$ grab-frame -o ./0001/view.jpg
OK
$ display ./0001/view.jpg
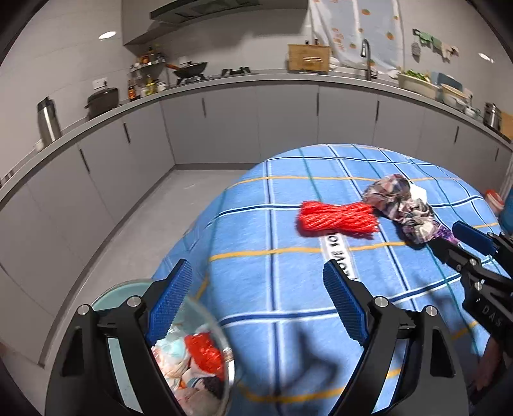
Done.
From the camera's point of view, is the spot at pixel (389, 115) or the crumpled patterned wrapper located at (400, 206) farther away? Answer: The spot at pixel (389, 115)
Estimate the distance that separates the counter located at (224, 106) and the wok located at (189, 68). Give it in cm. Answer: 53 centimeters
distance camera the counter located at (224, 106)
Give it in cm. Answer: 128 centimeters
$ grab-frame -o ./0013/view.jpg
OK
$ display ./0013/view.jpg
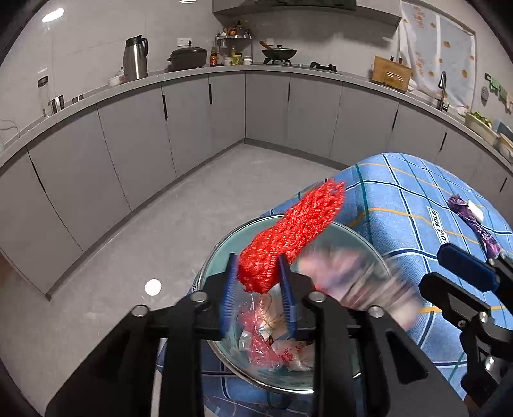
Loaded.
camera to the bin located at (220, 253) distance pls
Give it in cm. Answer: 22 centimeters
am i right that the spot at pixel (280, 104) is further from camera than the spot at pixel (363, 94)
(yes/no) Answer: Yes
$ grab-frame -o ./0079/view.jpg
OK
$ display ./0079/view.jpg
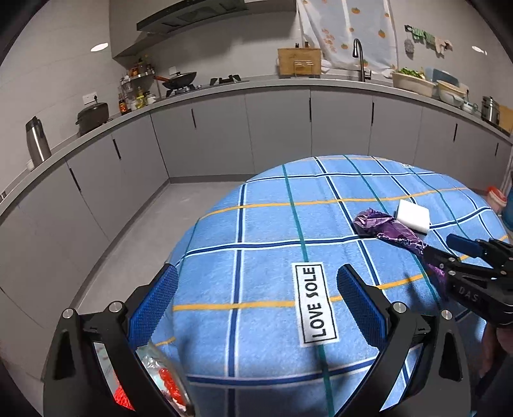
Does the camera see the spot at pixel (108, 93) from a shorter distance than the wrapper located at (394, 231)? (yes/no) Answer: No
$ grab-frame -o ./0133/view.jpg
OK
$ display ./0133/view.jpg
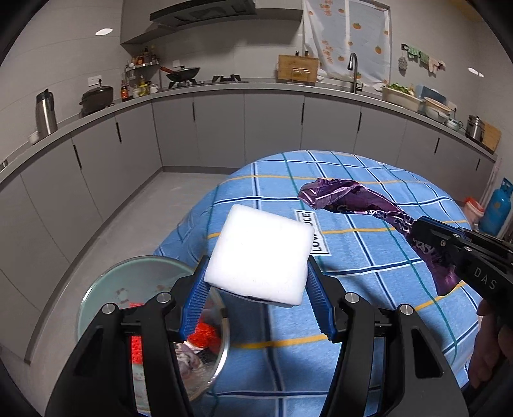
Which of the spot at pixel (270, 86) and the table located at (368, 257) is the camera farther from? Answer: The spot at pixel (270, 86)
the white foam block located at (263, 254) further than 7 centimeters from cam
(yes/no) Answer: Yes
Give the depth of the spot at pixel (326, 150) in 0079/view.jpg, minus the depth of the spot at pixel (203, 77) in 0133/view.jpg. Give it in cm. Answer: -34 centimeters
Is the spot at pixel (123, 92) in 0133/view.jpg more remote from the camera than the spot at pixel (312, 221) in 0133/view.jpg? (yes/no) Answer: Yes
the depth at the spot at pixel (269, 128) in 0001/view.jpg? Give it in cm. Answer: 134 centimeters
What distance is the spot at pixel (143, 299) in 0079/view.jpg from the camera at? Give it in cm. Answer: 7 centimeters
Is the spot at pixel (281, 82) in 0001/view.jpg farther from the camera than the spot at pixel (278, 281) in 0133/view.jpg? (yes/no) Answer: Yes
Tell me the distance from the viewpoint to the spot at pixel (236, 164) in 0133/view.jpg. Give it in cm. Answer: 160 centimeters
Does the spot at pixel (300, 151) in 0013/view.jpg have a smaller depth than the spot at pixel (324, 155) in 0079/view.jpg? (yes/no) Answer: No
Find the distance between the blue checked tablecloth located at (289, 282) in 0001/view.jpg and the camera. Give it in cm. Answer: 19 centimeters
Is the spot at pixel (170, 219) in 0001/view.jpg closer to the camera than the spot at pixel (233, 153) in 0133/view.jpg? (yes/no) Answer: Yes
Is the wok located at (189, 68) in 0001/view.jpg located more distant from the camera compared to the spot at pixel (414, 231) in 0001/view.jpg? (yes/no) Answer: Yes
